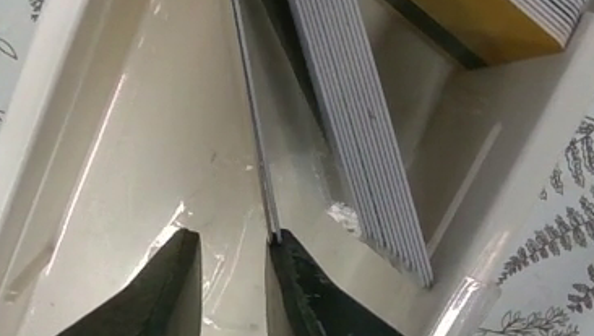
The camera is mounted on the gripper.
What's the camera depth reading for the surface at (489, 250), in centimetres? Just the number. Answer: 13.4
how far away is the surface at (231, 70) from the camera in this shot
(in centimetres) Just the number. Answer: 18.4
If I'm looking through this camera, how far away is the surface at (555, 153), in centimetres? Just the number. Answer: 13.1
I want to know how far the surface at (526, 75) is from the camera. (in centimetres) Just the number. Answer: 14.0
